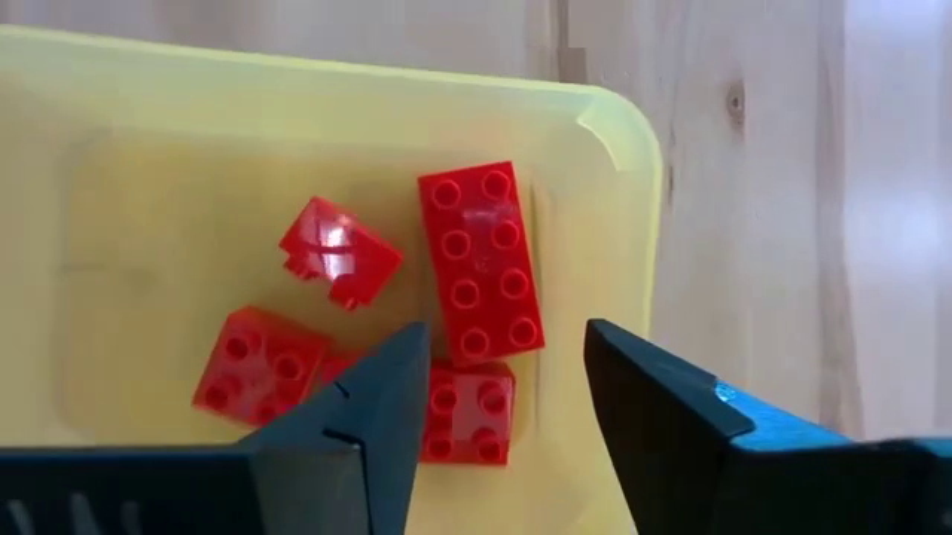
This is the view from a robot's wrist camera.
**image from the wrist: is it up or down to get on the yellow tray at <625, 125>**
up

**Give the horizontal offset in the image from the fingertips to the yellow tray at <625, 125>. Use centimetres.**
right by 2.6

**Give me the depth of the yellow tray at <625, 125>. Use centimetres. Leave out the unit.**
11.8

